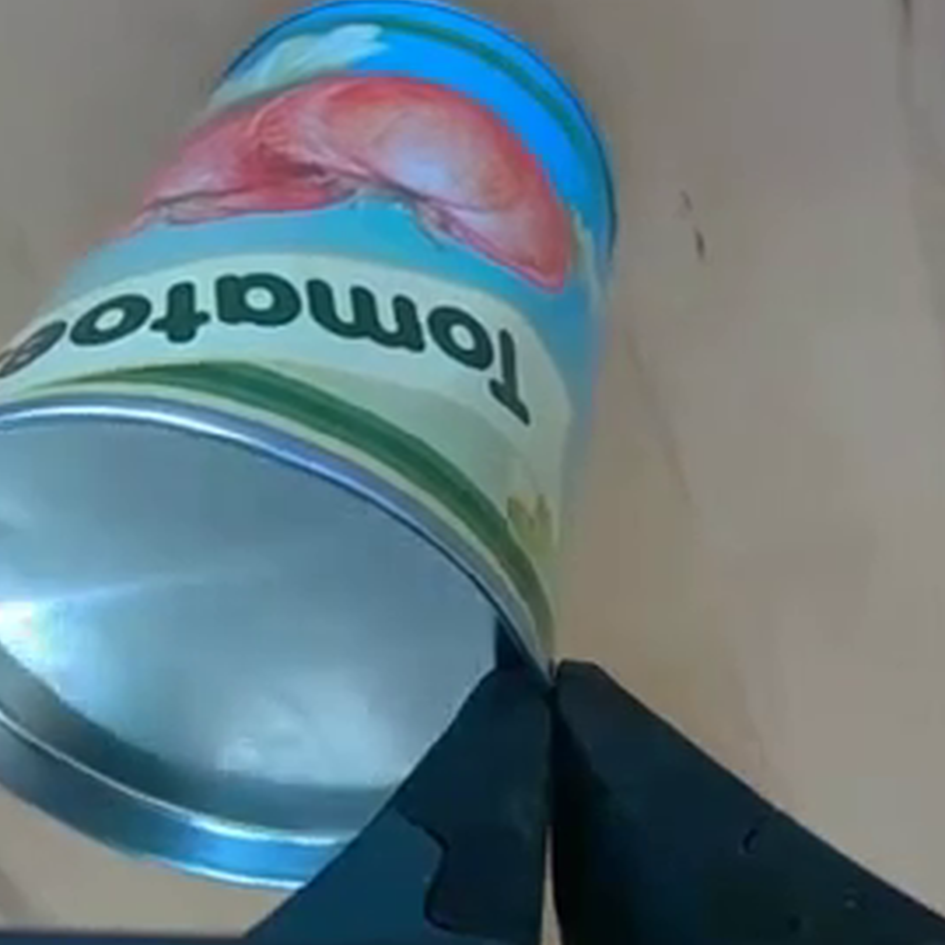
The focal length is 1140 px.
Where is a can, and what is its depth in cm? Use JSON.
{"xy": [218, 523], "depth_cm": 11.2}
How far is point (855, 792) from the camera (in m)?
0.251
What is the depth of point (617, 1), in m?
0.166
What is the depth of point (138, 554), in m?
0.115
